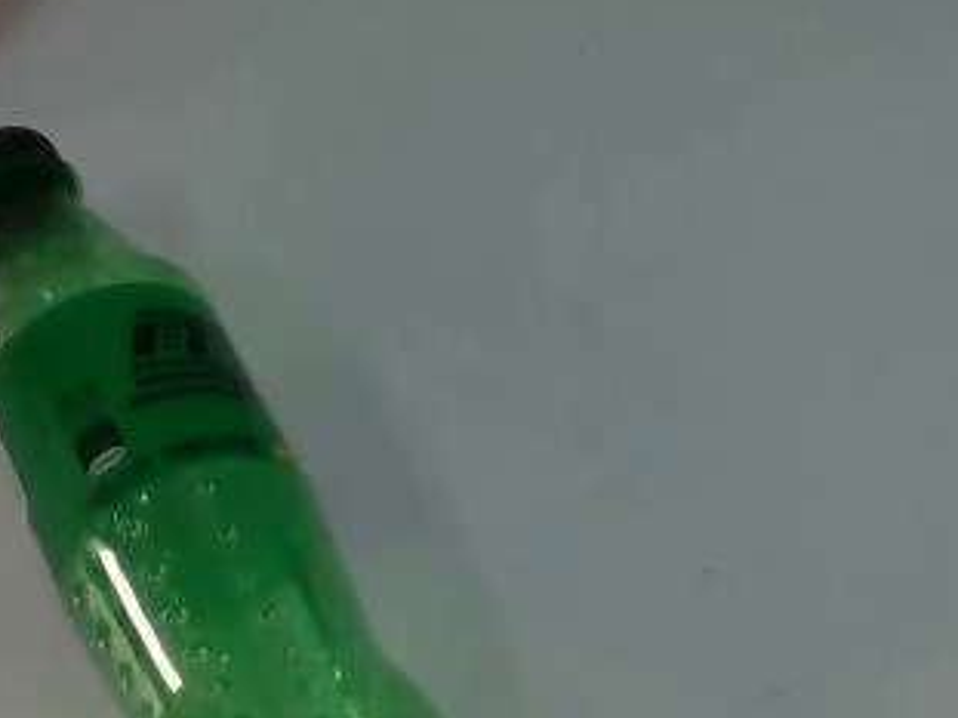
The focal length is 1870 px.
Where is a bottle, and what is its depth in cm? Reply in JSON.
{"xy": [204, 590], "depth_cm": 39.1}
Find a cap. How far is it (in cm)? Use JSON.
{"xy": [7, 164], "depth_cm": 49.3}
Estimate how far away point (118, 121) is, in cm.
56.4
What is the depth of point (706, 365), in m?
0.501
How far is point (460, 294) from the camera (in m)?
0.518
